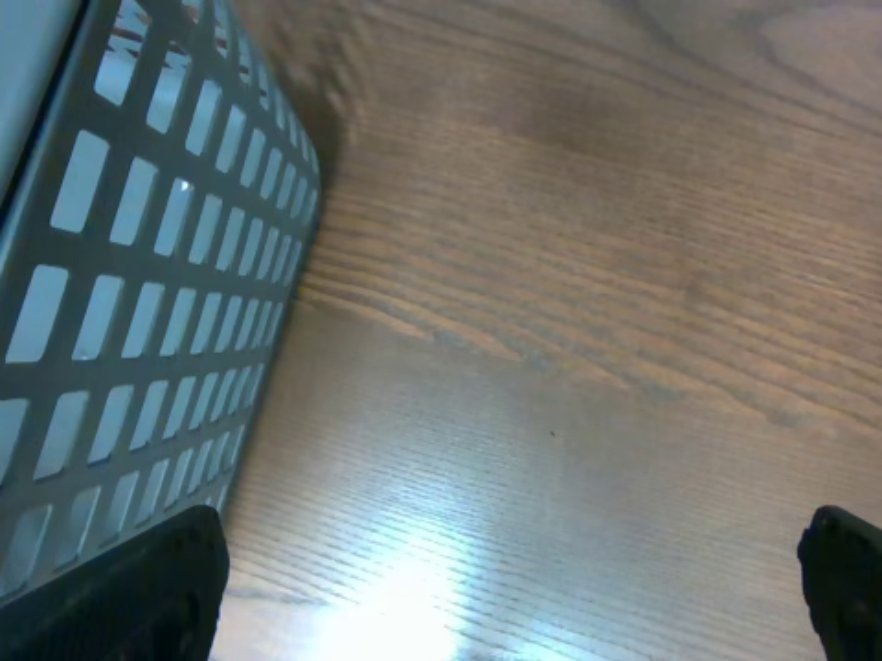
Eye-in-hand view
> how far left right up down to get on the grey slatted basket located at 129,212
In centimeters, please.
left 11.8 centimeters and up 2.4 centimeters
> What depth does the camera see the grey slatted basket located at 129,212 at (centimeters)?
18.5 centimeters
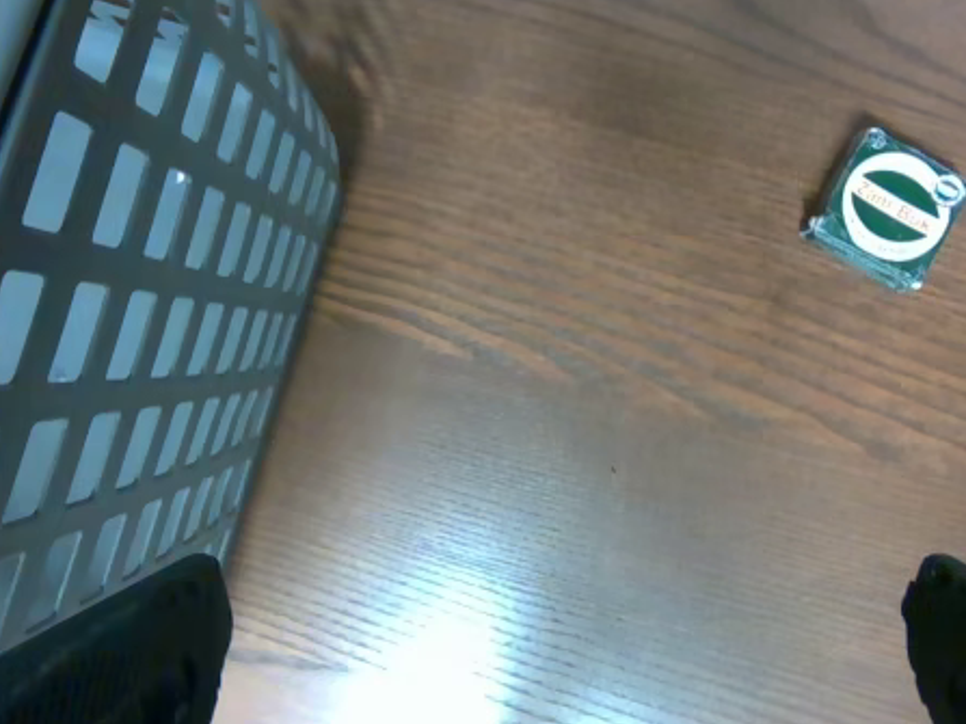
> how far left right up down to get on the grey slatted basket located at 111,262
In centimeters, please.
left 11.9 centimeters and up 1.1 centimeters
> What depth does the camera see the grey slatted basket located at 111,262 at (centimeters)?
18.5 centimeters
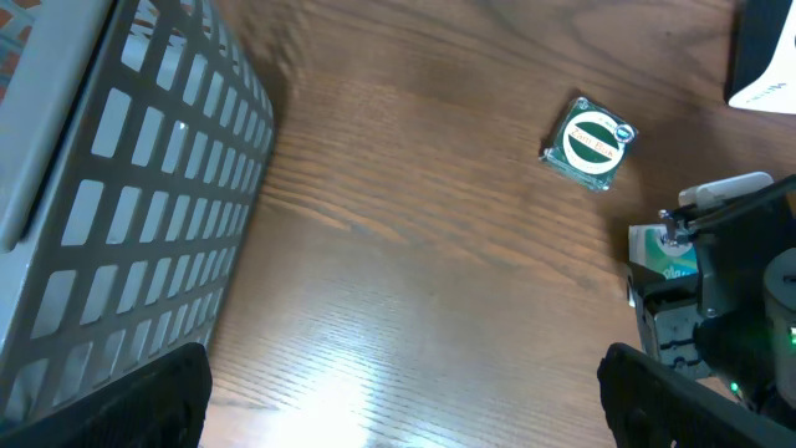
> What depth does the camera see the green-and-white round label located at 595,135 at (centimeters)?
35.9 centimeters
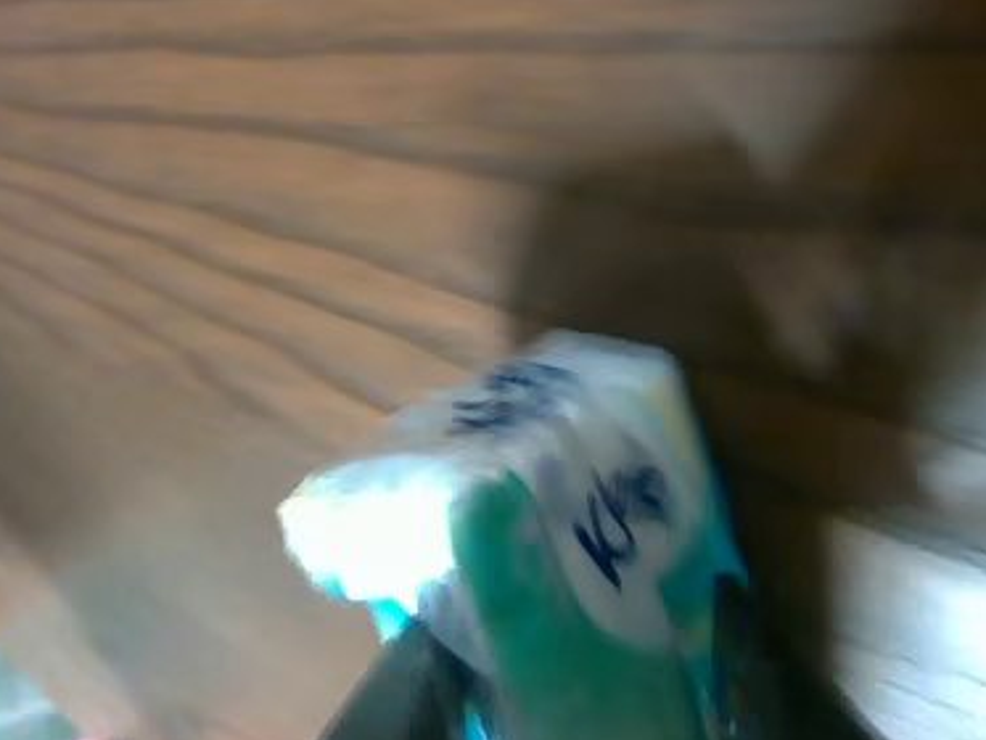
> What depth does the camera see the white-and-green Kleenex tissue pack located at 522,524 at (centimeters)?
7.5 centimeters
